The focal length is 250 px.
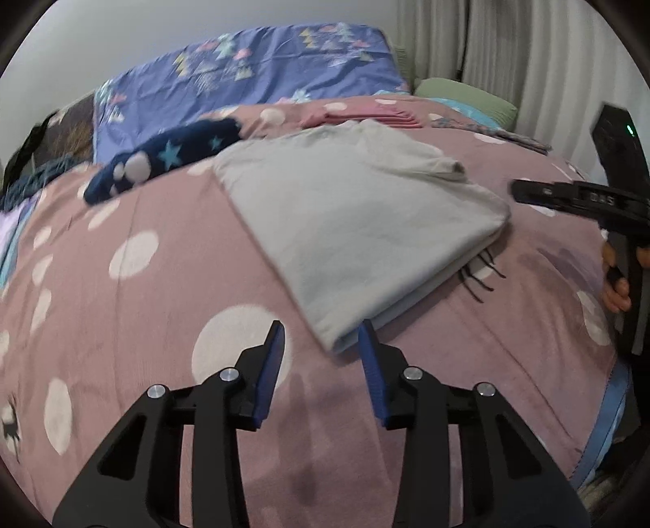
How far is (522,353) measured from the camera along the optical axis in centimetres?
13.2

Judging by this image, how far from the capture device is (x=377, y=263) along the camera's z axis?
0.17 meters

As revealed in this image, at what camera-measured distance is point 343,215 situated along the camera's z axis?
0.652 feet

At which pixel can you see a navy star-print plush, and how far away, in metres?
(162,162), 0.386 metres

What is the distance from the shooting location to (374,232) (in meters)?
0.19

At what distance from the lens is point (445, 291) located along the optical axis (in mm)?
175

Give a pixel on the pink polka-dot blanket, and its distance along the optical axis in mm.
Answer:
(134, 308), 165 mm

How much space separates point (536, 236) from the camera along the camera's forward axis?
208 mm

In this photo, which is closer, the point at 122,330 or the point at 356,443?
the point at 356,443

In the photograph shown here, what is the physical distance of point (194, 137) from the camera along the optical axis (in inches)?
15.28

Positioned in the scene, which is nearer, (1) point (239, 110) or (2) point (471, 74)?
(1) point (239, 110)

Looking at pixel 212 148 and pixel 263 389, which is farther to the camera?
pixel 212 148

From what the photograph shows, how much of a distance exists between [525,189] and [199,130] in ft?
1.68

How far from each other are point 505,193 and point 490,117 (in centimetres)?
82.5

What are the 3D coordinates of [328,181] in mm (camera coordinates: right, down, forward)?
(5, -82, 240)

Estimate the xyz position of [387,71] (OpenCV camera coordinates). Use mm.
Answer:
(325, -972, 960)

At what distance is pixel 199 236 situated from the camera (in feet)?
0.72

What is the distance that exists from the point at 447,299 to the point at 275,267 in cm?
13.1

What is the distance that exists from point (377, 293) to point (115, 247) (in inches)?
11.16
